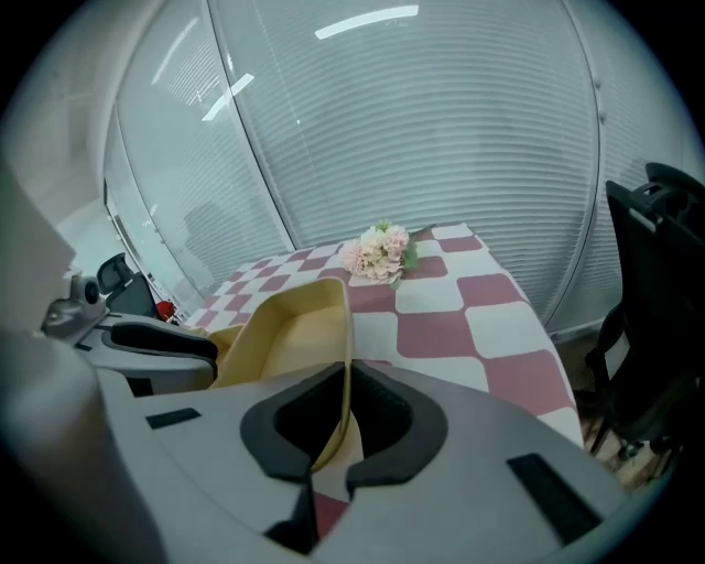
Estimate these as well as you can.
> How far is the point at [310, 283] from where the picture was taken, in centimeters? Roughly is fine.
18 centimeters
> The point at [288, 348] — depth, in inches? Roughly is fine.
6 inches
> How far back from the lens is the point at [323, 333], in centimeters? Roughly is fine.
16 centimeters
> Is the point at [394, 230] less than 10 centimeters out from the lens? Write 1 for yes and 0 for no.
0
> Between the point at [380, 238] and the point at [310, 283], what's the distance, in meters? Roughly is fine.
0.13 meters
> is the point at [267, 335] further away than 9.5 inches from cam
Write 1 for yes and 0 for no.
0
